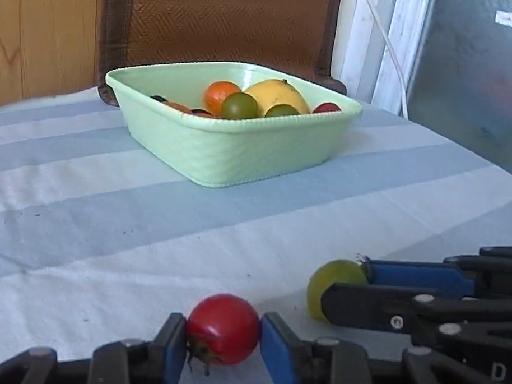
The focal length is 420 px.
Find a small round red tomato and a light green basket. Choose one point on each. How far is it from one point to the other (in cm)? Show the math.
Small round red tomato: pixel (223, 324), depth ≈ 14.0 cm
Light green basket: pixel (217, 152), depth ≈ 26.1 cm
Offset across the image ≈ 8.0 cm
Depth offset = 26.1 − 14.0 = 12.1 cm
Total distance = √(offset across the image² + depth offset²) = √(8.0² + 12.1²) = 14.5 cm
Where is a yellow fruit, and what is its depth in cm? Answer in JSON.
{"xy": [273, 92], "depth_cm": 31.2}
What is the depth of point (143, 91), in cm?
36.7
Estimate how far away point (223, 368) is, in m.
0.164
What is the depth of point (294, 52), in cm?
59.7
